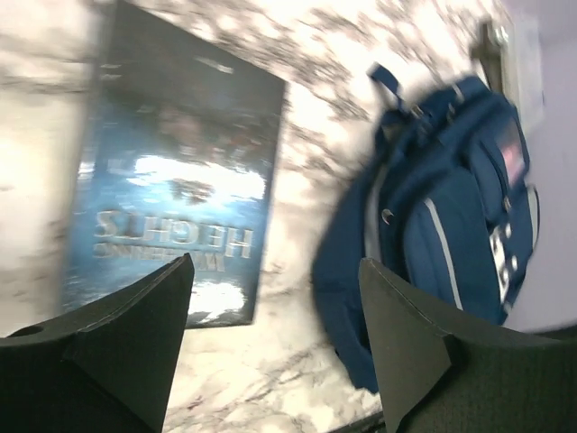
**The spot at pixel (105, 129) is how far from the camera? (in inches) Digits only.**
8.7

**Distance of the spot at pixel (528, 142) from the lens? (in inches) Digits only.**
31.6

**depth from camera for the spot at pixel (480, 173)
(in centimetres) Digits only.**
43.6

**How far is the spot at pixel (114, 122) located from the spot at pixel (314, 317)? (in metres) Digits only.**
0.272

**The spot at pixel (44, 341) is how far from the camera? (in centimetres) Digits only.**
6.4

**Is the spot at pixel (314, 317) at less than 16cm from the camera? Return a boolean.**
false

